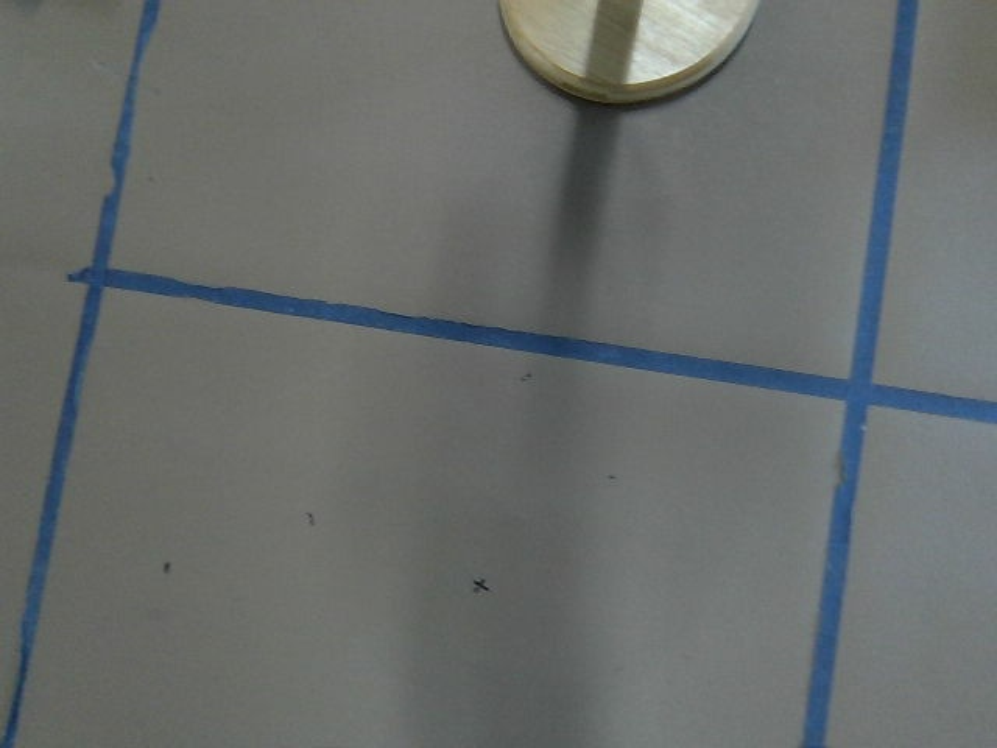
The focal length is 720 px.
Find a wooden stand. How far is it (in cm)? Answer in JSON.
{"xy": [627, 44], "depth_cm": 35.8}
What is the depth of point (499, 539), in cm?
36.1
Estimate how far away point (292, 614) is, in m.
0.370
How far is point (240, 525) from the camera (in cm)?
37.6
